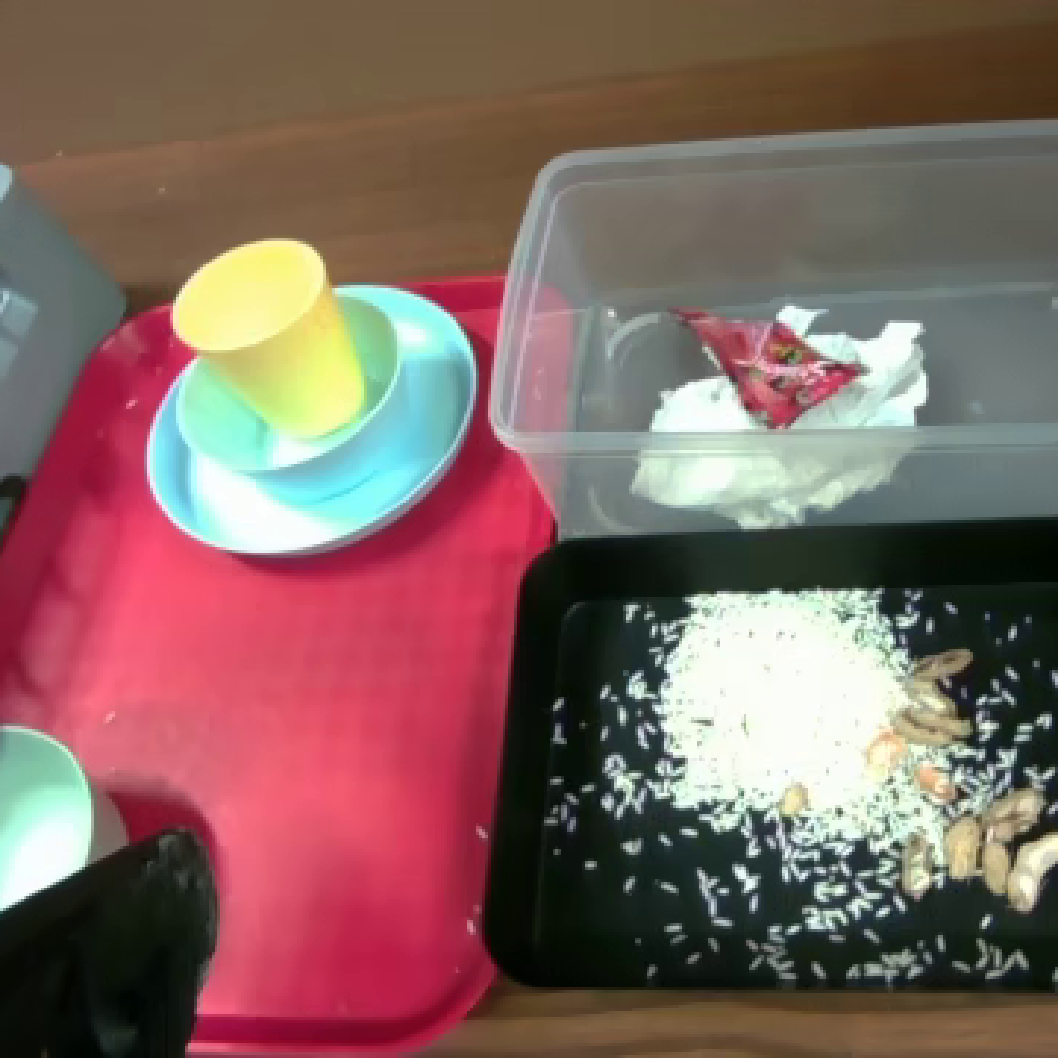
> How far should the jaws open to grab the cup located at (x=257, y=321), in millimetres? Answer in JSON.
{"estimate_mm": 67}
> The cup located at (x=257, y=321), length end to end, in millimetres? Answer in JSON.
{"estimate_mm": 97}
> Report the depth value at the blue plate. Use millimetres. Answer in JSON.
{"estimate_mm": 509}
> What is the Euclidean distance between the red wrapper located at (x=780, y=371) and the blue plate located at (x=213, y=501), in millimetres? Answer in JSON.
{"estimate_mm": 308}
